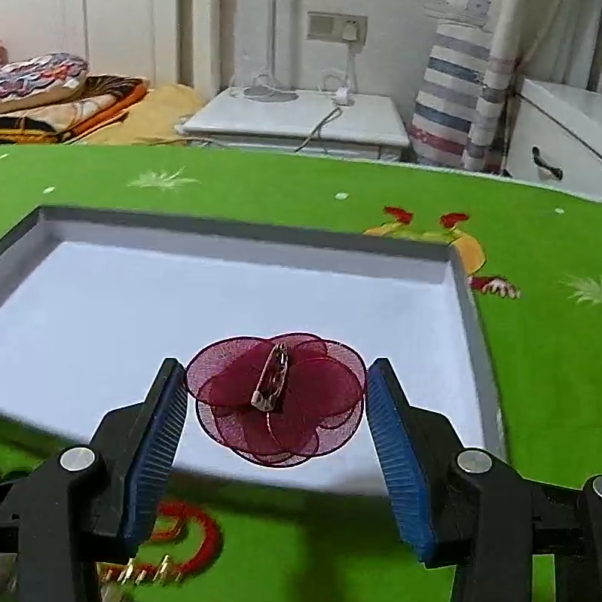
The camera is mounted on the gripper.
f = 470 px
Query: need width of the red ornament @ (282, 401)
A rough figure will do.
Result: I'd estimate 4 cm.
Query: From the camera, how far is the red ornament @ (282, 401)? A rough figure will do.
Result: Estimated at 11 cm.
